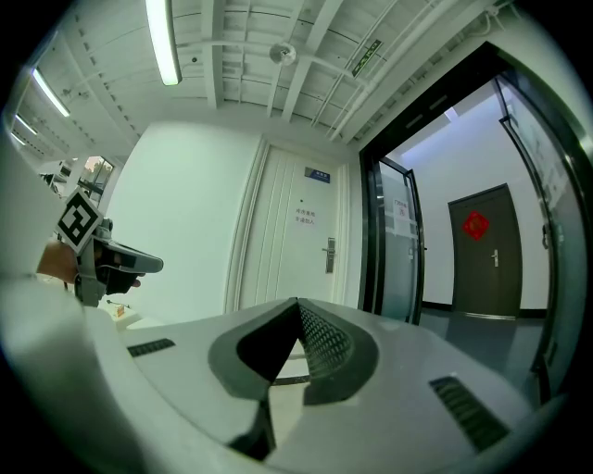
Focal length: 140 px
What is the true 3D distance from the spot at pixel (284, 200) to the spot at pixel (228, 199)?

about 0.50 metres

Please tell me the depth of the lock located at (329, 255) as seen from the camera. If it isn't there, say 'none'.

about 1.29 metres

